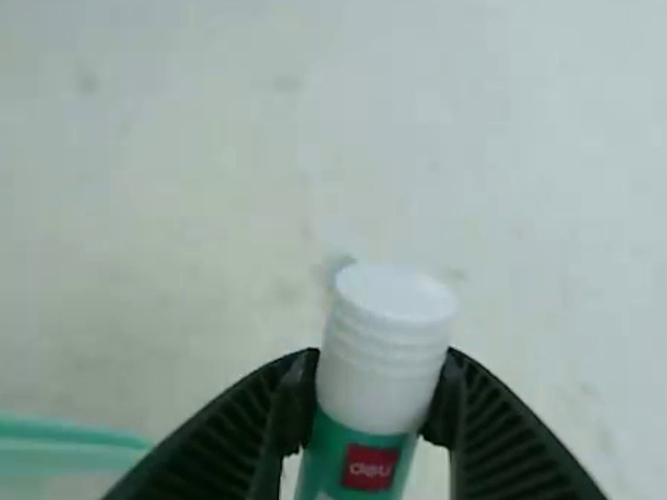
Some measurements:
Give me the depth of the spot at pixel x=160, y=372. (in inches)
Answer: It's 12.7 in away.
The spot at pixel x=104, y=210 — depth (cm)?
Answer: I'd estimate 34.9 cm.
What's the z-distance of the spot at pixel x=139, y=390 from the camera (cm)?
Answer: I'd estimate 32.0 cm.
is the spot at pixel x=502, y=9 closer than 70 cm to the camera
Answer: Yes
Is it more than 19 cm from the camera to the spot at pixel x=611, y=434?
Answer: Yes
